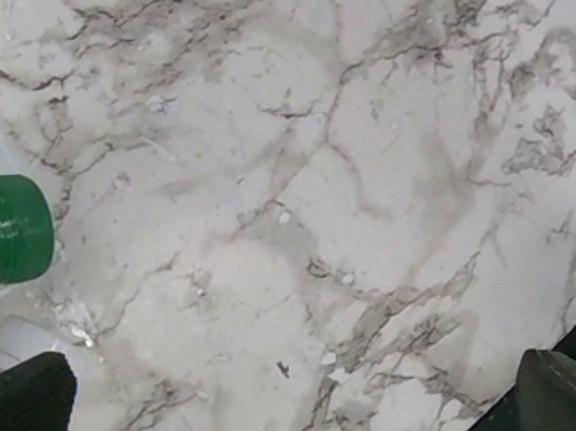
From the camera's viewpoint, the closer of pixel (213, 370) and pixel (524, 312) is pixel (213, 370).
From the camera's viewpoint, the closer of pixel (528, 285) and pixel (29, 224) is pixel (29, 224).
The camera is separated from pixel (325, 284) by 35.2 cm.
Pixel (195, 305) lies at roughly 31.0 cm from the camera.
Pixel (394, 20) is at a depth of 39.0 cm.
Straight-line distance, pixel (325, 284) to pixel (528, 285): 15.5 cm.
